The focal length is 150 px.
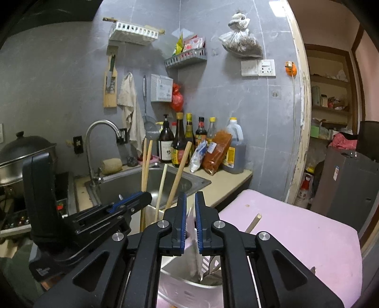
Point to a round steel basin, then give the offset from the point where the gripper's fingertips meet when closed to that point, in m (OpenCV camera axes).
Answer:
[114,188], offset (-0.333, 0.100, 0.463)

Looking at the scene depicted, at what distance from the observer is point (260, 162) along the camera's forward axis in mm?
641

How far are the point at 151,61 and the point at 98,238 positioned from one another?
35.50 inches

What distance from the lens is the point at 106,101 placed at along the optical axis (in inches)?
23.24

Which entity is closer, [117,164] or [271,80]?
[271,80]

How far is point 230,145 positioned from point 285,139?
25.5cm

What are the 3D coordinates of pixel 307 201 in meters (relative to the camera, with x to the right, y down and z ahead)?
(1.317, 0.476, 1.139)

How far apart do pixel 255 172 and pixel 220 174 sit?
193 mm

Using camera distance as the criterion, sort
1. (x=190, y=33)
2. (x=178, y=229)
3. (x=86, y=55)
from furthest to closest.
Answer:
1. (x=190, y=33)
2. (x=86, y=55)
3. (x=178, y=229)

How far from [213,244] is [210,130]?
2.441 ft

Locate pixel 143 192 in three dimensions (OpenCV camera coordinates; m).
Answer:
(-0.060, 0.046, 0.186)

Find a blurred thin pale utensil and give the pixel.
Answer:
(194,251)

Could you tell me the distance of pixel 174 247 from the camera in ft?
0.210

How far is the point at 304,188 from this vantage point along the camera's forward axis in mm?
1152

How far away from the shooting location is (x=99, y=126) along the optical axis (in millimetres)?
604

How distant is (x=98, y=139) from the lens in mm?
613

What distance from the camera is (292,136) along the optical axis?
0.507 m

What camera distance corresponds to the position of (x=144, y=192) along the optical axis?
18.6 centimetres

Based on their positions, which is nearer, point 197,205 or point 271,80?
point 197,205
